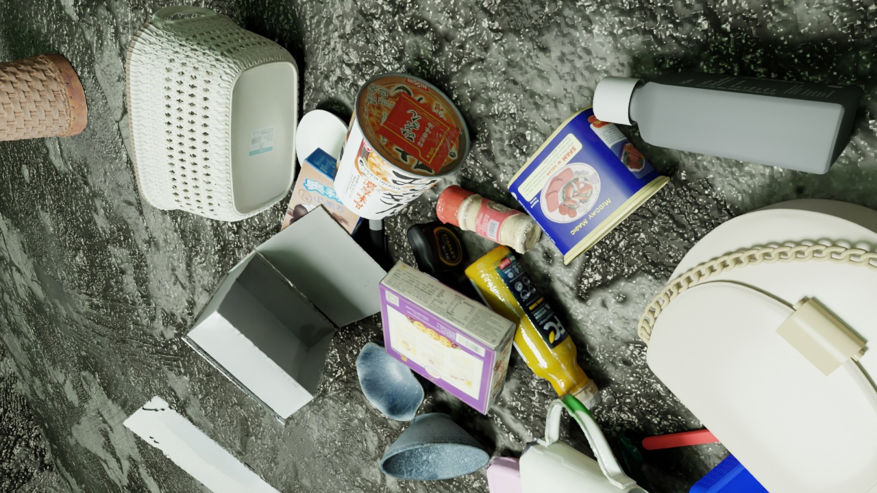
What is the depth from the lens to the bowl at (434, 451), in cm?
79.3
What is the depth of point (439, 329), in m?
0.662
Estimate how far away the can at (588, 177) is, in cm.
56.3
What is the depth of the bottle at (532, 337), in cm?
65.1
